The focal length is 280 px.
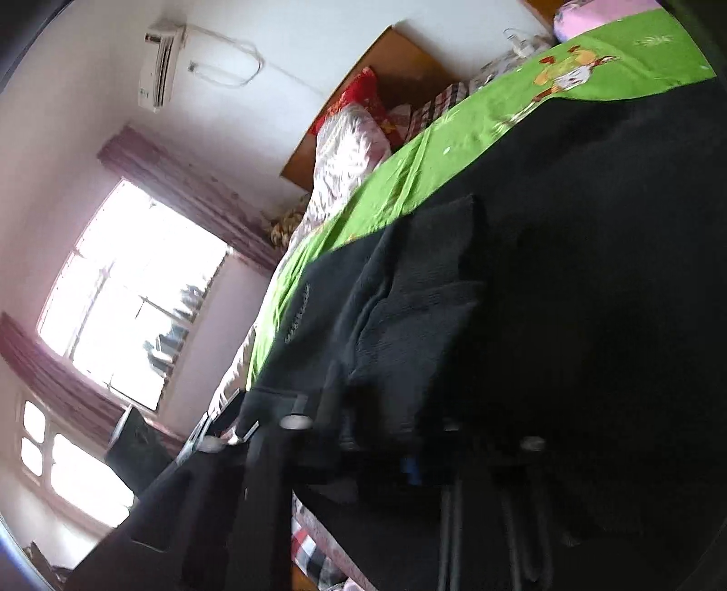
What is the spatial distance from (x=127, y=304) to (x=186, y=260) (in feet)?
2.16

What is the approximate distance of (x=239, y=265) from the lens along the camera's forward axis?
7.383ft

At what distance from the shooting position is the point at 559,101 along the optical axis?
0.415 ft

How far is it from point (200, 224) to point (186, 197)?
29.9 centimetres

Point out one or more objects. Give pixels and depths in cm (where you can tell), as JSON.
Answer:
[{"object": "pants", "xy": [568, 318], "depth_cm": 10.1}, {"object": "bright window", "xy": [127, 296]}]

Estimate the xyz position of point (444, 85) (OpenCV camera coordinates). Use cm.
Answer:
(42.5, -116.1, 112.1)

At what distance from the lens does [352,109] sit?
44.20 inches

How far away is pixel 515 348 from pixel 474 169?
142mm

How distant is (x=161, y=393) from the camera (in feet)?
5.42

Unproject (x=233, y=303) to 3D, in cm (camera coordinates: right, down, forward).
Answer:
(-109.1, 0.7, 214.6)

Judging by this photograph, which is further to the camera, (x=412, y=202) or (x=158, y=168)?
(x=158, y=168)

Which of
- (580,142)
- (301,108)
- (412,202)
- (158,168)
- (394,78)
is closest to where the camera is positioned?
(580,142)

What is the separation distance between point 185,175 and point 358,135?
1.86 meters

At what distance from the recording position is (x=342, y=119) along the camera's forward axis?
1167mm

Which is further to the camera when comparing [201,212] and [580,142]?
[201,212]

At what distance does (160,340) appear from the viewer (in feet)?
5.78

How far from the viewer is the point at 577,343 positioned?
0.09 metres

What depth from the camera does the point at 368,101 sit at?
116.3 cm
